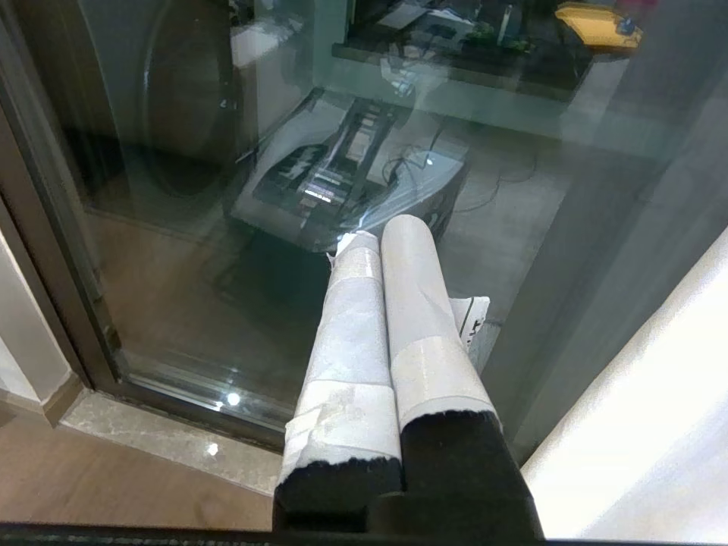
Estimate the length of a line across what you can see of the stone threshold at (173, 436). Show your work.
Physical size ≈ 7.3 cm
Endpoints: (166, 458), (178, 421)
Apparent size = √((178 - 166)² + (458 - 421)²) = 39 px
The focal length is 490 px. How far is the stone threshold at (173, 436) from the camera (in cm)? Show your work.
Depth = focal length × physical size / apparent size = 490 × 7.3 / 39 = 91.7 cm
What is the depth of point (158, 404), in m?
1.012
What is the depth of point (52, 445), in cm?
96.8
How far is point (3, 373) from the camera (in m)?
0.928
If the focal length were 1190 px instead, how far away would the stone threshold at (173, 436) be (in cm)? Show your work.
Depth = focal length × physical size / apparent size = 1190 × 7.3 / 39 = 222.7 cm
